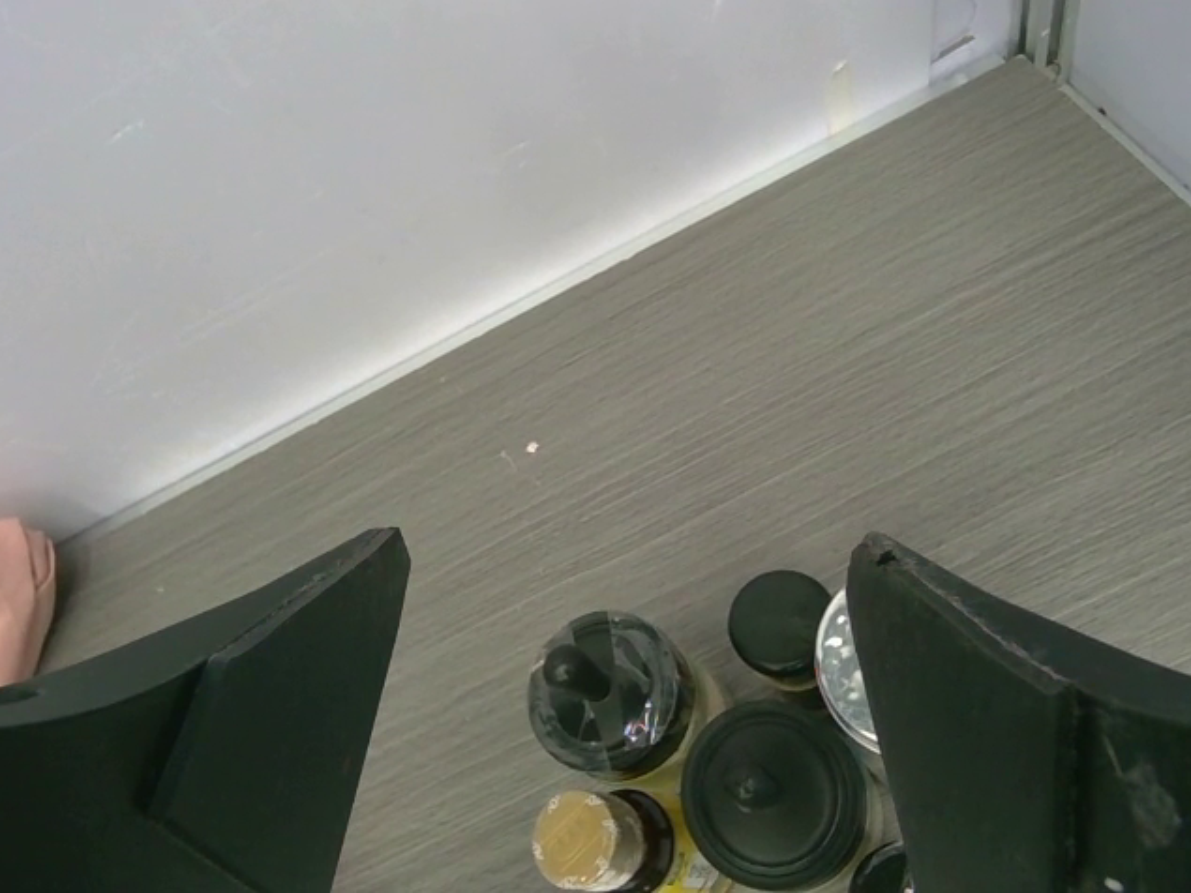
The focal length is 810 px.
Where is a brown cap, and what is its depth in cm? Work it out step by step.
Pixel: (587, 822)
Endpoints: (533, 842), (644, 842)
Apparent span = 644 − 533 = 111 px
Actual span ≈ 3.4 cm
Depth = focal length × actual span / apparent span = 810 × 3.4 / 111 = 24.8 cm
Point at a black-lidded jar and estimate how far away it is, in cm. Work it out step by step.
Pixel: (781, 800)
Endpoints: (695, 838), (854, 758)
Apparent span = √((854 − 695)² + (838 − 758)²) = 178 px
Actual span ≈ 6.1 cm
Depth = focal length × actual span / apparent span = 810 × 6.1 / 178 = 27.8 cm
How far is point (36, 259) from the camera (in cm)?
44.9
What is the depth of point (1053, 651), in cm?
8.8
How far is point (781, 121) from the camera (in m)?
0.536
